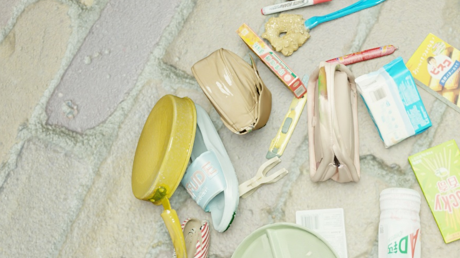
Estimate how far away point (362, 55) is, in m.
0.883
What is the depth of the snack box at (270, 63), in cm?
88.3
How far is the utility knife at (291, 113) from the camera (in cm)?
89.4
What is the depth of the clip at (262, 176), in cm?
85.2
